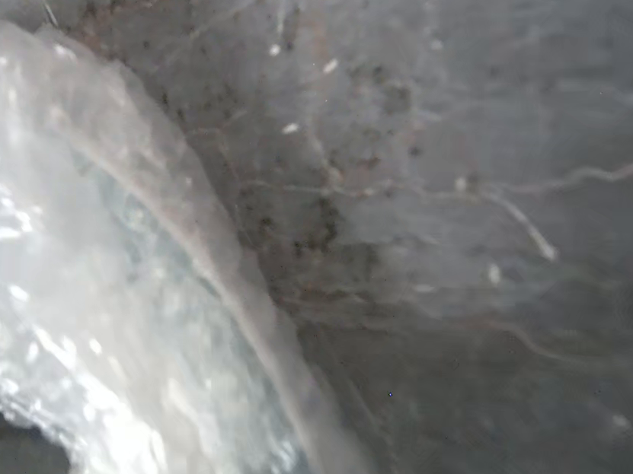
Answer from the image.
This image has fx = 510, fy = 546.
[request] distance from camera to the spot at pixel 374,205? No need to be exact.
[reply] About 9cm from the camera.
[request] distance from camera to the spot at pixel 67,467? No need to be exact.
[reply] About 10cm from the camera.
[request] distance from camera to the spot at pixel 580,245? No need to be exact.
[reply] About 8cm from the camera.
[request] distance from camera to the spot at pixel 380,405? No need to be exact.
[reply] About 9cm from the camera.
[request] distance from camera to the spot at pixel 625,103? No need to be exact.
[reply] About 8cm from the camera.
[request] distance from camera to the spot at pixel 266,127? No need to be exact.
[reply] About 9cm from the camera.
